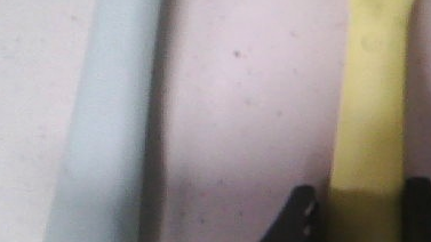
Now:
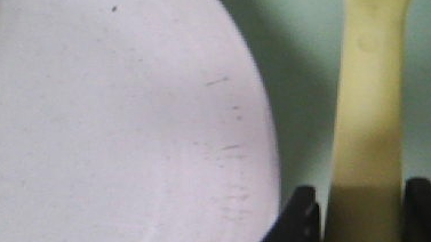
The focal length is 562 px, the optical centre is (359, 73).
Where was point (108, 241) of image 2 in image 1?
hidden
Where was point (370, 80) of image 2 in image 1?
moved
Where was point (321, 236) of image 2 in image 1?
on the gripper
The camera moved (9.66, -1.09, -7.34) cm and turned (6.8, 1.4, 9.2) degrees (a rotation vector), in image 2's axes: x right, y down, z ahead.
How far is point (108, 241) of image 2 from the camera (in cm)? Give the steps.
Same point in image 1: hidden, so can't triangulate
Depth by eye ≈ 19.6 cm
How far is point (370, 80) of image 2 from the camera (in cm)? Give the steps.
Same point in image 1: it moved, so can't triangulate
Depth by eye ≈ 11.4 cm
